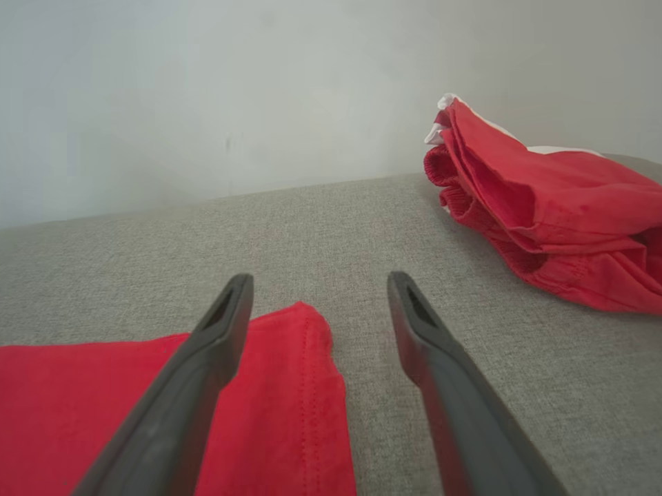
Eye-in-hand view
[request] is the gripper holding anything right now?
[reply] no, it doesn't look like it's holding anything.
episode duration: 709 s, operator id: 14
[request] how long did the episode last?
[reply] the episode lasted 709 s.
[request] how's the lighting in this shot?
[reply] a bit dim and hazy
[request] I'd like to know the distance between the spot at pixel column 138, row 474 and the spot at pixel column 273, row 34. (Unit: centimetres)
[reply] 39.3 cm.
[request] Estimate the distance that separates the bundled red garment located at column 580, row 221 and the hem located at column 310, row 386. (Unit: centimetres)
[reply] 13.2 cm.
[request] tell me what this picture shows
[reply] two pieces of red fabric, one lying flat and one bunched up, on a grey textured surface with a pale wall behind and two dark gripper fingers in front.
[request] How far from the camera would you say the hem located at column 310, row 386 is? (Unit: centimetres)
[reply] 13.3 cm.
